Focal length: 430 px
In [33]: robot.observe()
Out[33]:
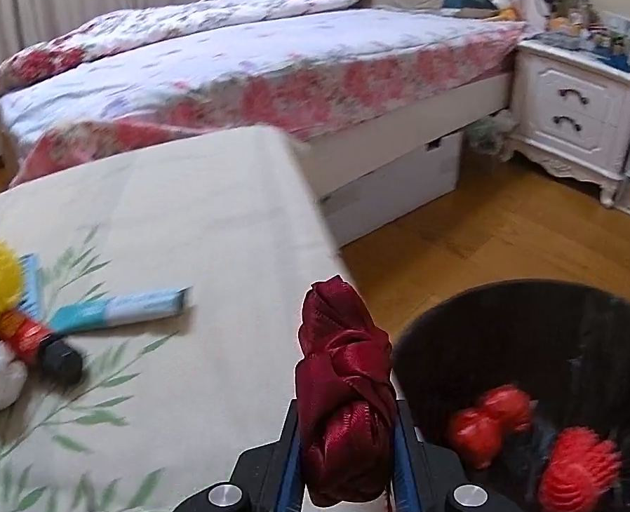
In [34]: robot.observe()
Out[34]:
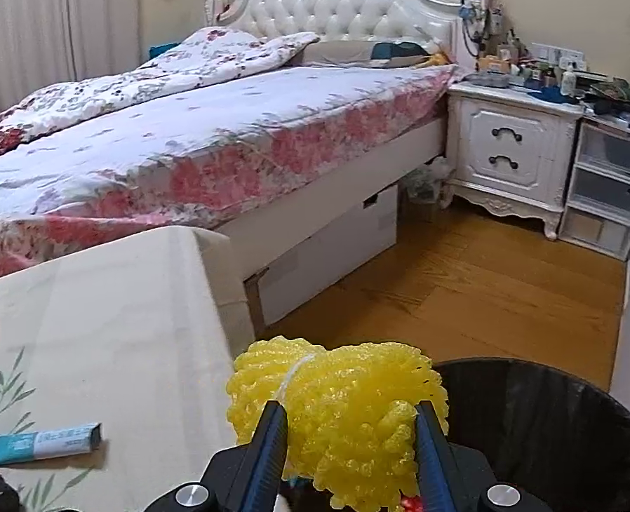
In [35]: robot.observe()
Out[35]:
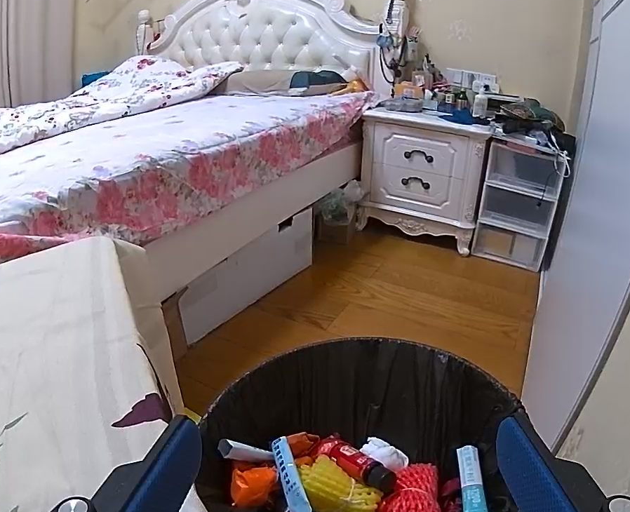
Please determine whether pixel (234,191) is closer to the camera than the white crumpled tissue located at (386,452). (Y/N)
N

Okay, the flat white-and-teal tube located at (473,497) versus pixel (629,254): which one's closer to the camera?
Pretty sure it's the flat white-and-teal tube located at (473,497).

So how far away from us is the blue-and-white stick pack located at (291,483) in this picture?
Somewhere near 12.2 inches.

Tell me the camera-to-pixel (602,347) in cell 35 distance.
Maybe 15.5 inches.

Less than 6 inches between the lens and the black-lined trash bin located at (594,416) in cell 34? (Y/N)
N

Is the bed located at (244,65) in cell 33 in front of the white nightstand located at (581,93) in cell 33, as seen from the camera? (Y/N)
Y

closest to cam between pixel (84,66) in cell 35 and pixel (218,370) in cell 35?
I'd say pixel (218,370) in cell 35.

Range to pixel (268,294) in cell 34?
Its depth is about 47.0 inches.

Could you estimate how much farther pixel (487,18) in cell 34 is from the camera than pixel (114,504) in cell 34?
My estimate is 58.4 inches.

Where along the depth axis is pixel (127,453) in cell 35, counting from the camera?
That's 8.1 inches.

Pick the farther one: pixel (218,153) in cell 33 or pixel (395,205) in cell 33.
Pixel (395,205) in cell 33, by depth.

